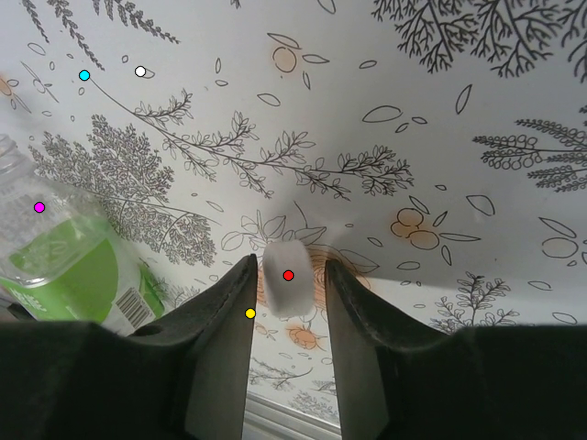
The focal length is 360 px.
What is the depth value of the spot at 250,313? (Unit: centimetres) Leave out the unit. 12.6
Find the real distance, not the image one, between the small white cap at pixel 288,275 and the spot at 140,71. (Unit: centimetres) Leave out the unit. 9.6
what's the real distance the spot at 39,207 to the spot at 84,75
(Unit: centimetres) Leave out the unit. 9.8
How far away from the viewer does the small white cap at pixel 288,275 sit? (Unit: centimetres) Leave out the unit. 14.9
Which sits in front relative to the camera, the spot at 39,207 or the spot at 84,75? spot at 84,75
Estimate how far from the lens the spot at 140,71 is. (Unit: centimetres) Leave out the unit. 13.1
